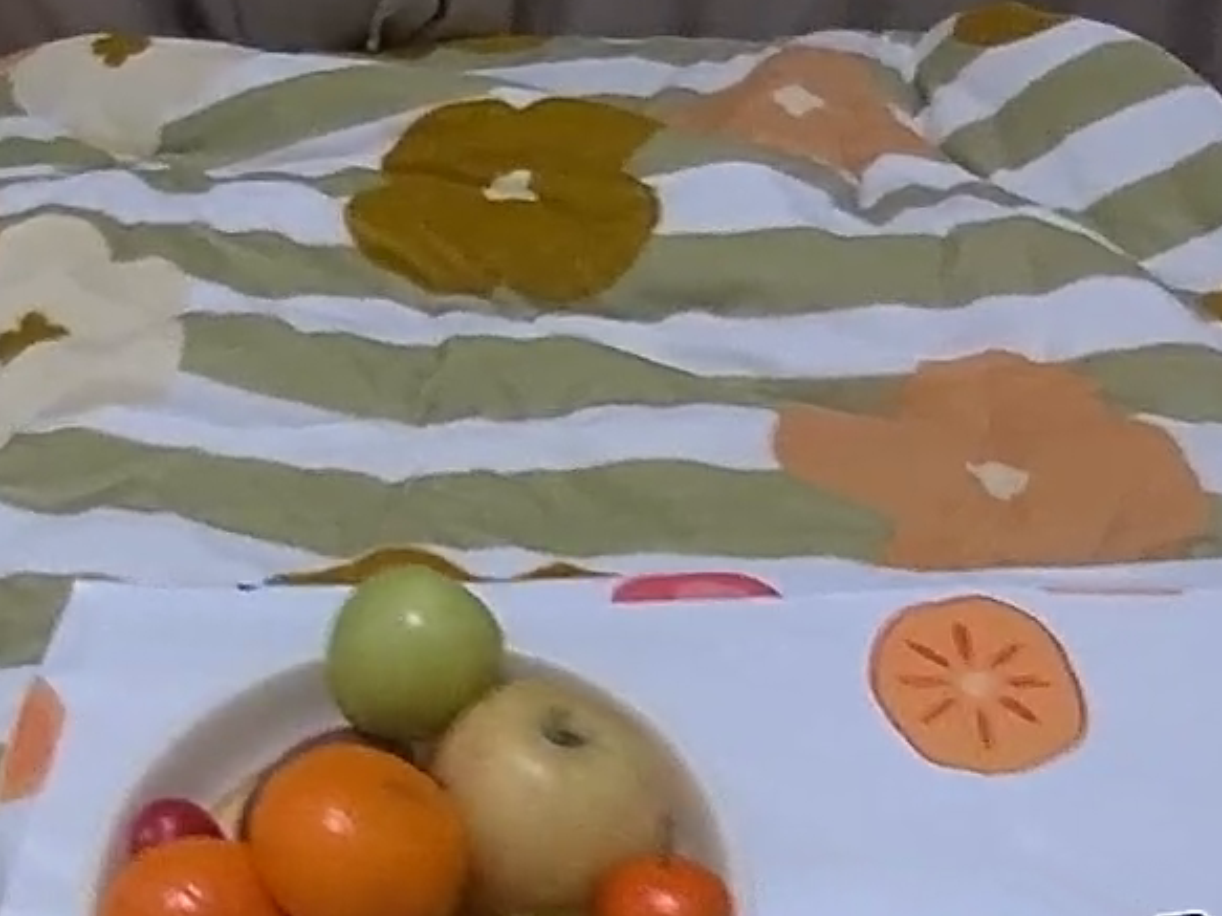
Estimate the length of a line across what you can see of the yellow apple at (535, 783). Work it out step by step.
True span ≈ 6.1 cm
Endpoints: (470, 709), (612, 871)
Span in pixels = sqrt((612 - 470)^2 + (871 - 709)^2) = 215 px
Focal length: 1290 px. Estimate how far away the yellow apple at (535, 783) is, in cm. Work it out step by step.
Distance = focal length * true span / span in pixels = 1290 * 6.1 / 215 = 36.6 cm
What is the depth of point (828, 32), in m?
1.304
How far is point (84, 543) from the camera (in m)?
0.792
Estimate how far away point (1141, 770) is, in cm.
42.3
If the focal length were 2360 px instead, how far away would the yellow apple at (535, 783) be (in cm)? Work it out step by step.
Distance = focal length * true span / span in pixels = 2360 * 6.1 / 215 = 67.0 cm
